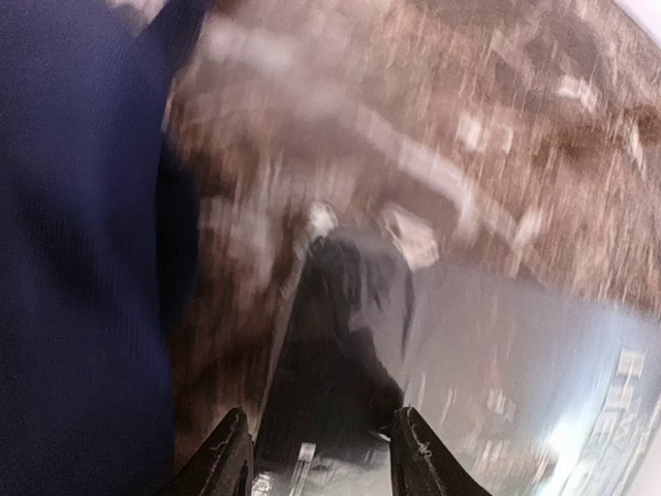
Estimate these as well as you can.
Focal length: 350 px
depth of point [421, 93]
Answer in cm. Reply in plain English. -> The camera is separated from point [421, 93] by 11.2 cm.
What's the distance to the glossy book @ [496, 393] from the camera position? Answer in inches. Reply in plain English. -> From where the picture was taken, the glossy book @ [496, 393] is about 4.7 in away.
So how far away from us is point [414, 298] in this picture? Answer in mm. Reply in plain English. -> In camera coordinates, point [414, 298] has a depth of 114 mm.
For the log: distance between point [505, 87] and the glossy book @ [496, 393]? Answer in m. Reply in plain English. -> The glossy book @ [496, 393] lies at a distance from point [505, 87] of about 0.120 m.
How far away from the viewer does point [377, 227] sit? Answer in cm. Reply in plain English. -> The estimated depth of point [377, 227] from the camera is 11.2 cm.
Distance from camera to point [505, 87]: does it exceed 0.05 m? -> yes
